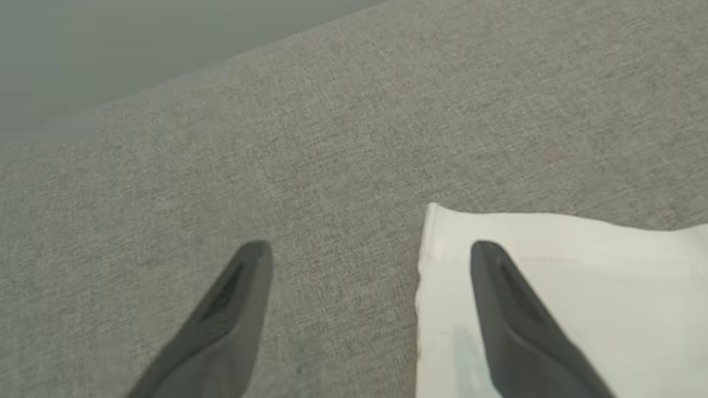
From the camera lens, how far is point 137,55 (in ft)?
1.655

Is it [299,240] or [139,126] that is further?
[139,126]

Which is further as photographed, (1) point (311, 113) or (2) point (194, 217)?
(1) point (311, 113)

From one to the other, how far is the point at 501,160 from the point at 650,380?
92 mm

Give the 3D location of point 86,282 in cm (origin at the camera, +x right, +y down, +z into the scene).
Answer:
(-10.4, 3.3, 19.0)

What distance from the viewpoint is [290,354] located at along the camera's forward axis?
0.531 feet

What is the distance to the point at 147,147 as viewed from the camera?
0.230 meters

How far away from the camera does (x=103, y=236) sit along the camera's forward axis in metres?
0.202

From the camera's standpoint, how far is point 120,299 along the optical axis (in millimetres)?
183

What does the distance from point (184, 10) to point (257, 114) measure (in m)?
0.315

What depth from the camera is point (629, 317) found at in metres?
0.152

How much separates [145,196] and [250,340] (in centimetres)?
14.7

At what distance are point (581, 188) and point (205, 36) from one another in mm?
437

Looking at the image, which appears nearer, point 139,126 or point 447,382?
point 447,382

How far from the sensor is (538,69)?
0.725ft

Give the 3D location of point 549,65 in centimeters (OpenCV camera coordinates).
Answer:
(8.6, -5.9, 22.1)

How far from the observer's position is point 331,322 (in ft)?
0.544

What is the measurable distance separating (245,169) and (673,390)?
6.79 inches

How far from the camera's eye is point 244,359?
0.276 ft

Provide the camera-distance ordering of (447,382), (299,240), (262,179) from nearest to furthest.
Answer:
(447,382)
(299,240)
(262,179)

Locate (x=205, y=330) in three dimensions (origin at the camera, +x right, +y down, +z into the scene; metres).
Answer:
(-0.024, 0.021, 0.079)

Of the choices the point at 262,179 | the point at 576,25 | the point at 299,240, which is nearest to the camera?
the point at 299,240

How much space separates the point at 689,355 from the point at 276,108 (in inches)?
7.30
